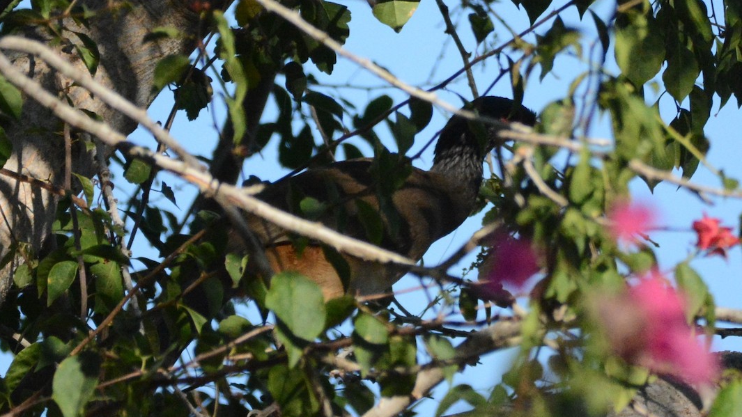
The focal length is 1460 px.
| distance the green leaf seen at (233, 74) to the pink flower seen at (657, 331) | 0.293 m. |
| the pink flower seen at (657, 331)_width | 0.044 m. |
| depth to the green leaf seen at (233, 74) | 0.873 m. |
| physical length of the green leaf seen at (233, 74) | 0.079 m. |
